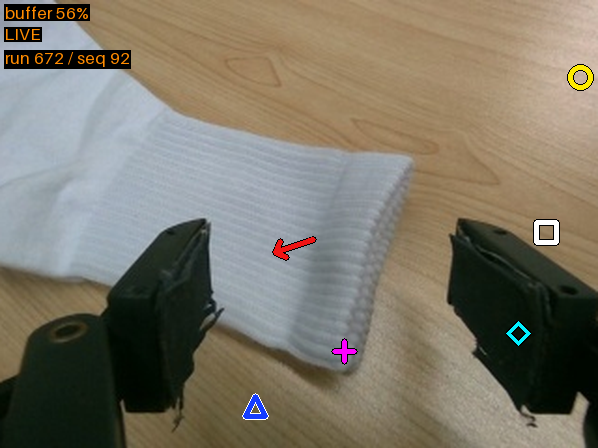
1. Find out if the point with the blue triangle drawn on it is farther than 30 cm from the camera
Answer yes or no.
No
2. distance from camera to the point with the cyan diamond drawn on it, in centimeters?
About 7.4 cm
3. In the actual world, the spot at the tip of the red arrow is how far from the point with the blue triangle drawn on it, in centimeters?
About 4.8 cm
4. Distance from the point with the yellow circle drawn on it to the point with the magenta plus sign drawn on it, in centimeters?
About 15.7 cm
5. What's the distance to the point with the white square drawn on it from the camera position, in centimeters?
About 14.4 cm
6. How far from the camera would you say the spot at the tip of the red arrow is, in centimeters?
About 13.5 cm
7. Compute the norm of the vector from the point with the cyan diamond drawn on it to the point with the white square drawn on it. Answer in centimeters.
About 8.6 cm
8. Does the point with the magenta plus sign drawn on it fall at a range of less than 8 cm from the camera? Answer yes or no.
No
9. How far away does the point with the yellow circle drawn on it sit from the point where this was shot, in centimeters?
About 17.3 cm
